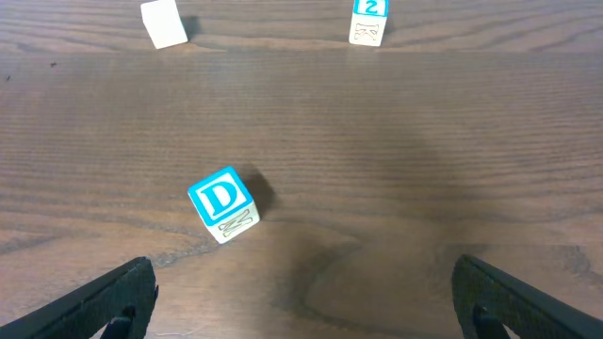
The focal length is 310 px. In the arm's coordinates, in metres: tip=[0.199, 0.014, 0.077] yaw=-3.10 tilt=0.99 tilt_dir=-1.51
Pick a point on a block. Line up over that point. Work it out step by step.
Block: pixel (220, 197)
Going straight down, the gripper lands at: (303, 316)
Error right in the image ≈ -0.048 m
Error up in the image ≈ 0.059 m
Image right, in the arm's axes = (cos(yaw), sin(yaw)) = (cos(-3.10), sin(-3.10)) = (-0.999, -0.042)
Image up, in the arm's axes = (-sin(yaw), cos(yaw)) = (0.042, -0.999)
Move = error right × image right + error up × image up = -0.048 × (-0.999, -0.042) + 0.059 × (0.042, -0.999) = (0.050, -0.057) m
Target = tip + move = (0.199, 0.014) + (0.050, -0.057) = (0.249, -0.043) m
Distance to move = √(0.050² + (-0.057)²) = 0.076 m
Lined up before moving (within 0.02 m)? 0.076 ≥ 0.02, so no
